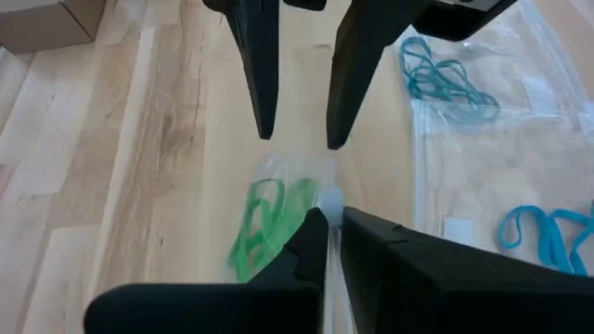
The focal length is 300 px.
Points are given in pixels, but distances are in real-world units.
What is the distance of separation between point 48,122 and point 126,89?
0.279 feet

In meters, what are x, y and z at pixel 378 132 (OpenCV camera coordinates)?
(0.072, -0.033, 0.269)

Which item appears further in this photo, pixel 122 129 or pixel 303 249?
pixel 122 129

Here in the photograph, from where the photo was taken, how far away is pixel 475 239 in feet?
0.720

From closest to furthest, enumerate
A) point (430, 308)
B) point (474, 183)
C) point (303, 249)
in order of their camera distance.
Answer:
point (430, 308), point (303, 249), point (474, 183)

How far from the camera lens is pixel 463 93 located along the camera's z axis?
28.0 centimetres

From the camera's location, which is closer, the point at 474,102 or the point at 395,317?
the point at 395,317

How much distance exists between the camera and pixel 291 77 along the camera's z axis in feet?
1.012

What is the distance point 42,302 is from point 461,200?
33.2 cm

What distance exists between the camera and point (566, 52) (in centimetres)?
29.1

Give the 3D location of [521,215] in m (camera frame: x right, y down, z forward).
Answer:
(0.167, 0.035, 0.223)

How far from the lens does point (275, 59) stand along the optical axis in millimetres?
106

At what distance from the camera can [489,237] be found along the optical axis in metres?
0.220

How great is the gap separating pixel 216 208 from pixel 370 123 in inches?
6.08

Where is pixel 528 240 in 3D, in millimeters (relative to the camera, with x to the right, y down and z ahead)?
(166, 52, 215)

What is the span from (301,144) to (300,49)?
0.120 meters

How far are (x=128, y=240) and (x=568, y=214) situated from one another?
0.340m

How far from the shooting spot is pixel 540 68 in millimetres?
286

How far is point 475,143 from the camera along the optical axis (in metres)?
0.255

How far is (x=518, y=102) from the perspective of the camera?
270mm

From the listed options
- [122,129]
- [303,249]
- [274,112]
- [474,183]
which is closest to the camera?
[303,249]

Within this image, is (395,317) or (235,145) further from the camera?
(235,145)

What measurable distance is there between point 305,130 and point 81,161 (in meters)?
0.216
